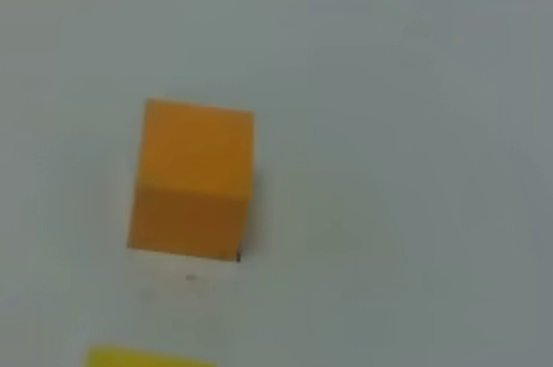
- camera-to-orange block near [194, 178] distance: 0.42 m.
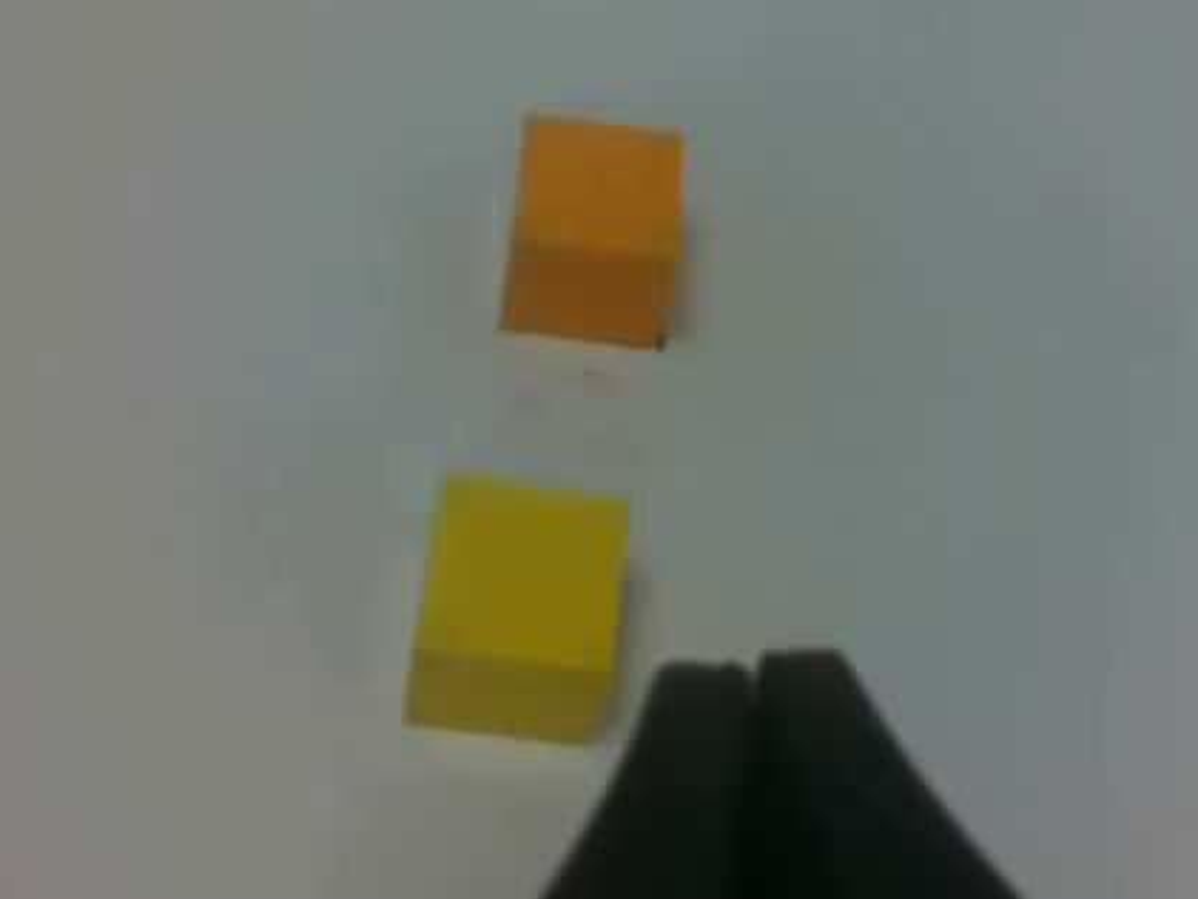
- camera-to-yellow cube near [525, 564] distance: 0.36 m.
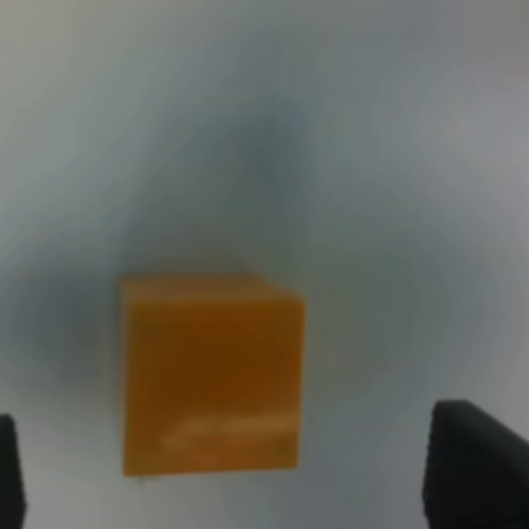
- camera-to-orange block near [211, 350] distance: 0.15 m.
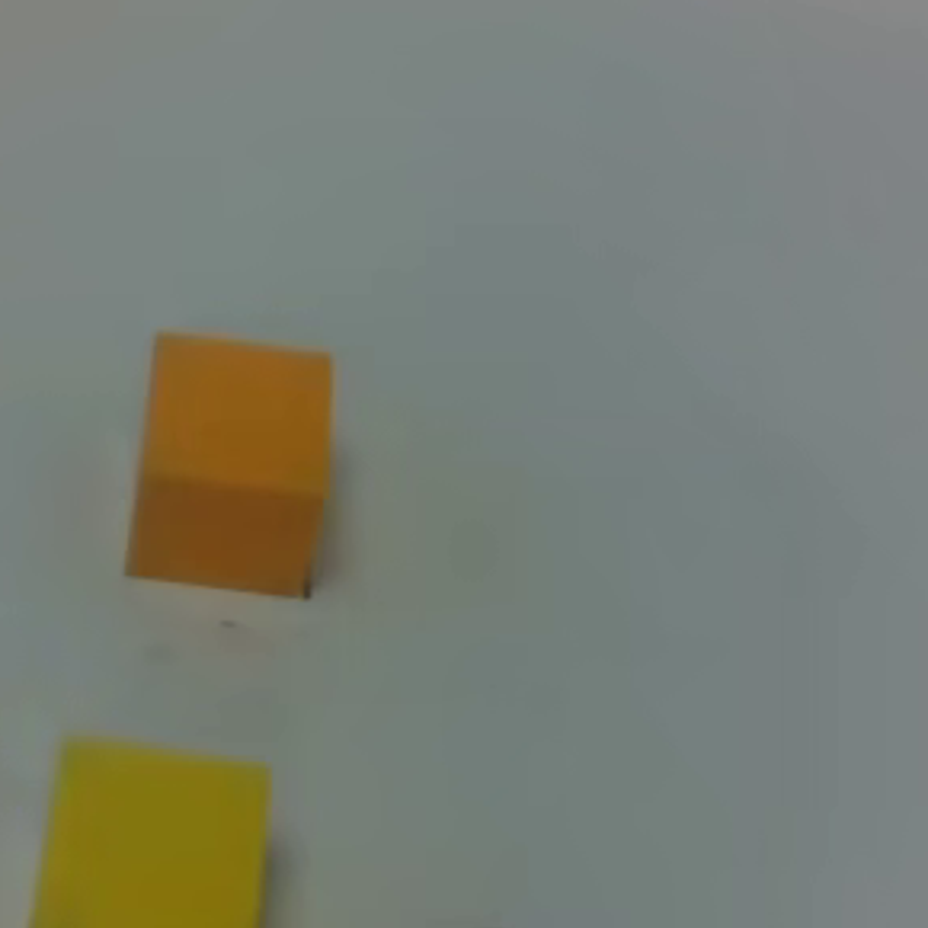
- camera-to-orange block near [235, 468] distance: 0.42 m.
